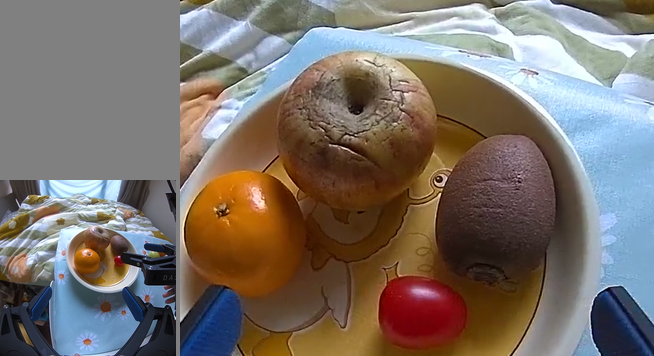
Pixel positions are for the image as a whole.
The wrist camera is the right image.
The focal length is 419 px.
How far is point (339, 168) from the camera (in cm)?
15.8
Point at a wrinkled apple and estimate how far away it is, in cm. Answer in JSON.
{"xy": [356, 137], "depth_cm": 15.9}
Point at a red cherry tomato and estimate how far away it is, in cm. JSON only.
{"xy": [422, 313], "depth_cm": 15.2}
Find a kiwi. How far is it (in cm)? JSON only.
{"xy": [497, 215], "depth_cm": 15.4}
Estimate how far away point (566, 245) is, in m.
0.160
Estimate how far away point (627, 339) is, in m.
0.086
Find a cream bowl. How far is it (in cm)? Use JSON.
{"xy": [576, 253], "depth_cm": 15.2}
